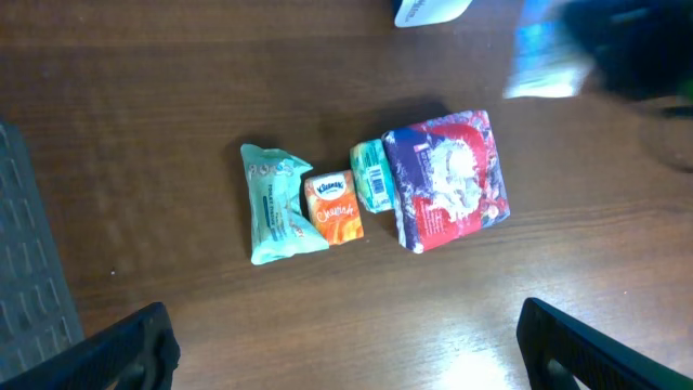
the crinkled mint-green plastic packet at pixel (285, 234) offset from gripper (L/R)	Left 6.3 cm
the crinkled mint-green plastic packet at pixel (285, 234) distance along gripper axis	23.0 cm
